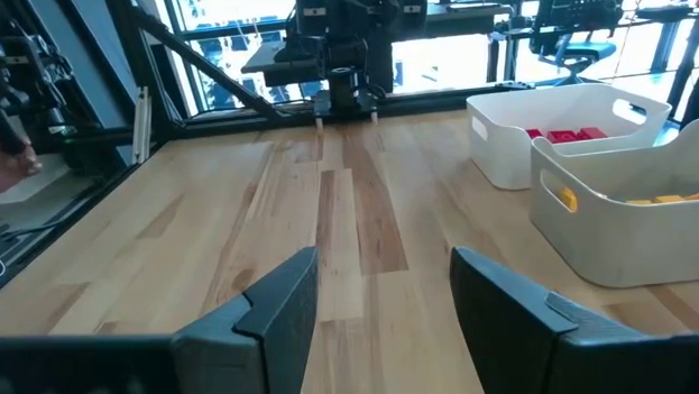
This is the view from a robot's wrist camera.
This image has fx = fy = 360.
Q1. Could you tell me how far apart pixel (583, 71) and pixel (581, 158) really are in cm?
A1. 380

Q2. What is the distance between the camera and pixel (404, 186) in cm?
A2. 47

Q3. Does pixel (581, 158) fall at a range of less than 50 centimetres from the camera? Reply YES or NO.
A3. YES

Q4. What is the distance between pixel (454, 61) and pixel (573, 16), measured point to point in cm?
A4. 106

